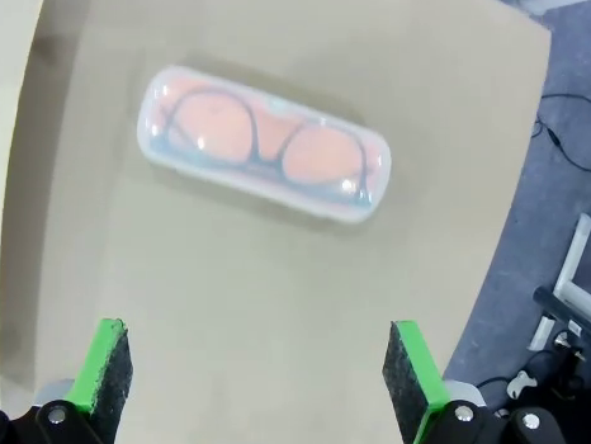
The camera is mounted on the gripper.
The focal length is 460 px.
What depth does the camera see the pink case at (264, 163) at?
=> 29.8cm
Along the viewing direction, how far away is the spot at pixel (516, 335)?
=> 134.9cm
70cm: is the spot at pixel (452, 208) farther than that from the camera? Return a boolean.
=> false
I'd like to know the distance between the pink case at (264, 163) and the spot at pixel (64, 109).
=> 14.4cm
